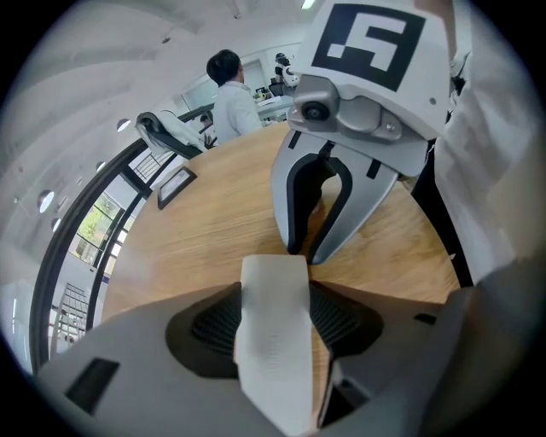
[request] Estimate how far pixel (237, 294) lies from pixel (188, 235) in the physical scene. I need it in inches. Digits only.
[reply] 7.4
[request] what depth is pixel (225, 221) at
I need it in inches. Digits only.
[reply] 8.2
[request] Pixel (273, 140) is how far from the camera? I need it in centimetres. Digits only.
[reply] 35.0
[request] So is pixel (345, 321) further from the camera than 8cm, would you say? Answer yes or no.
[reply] no
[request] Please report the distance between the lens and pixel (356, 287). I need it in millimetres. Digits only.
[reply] 106
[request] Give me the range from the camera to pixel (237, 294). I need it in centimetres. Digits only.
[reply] 8.7
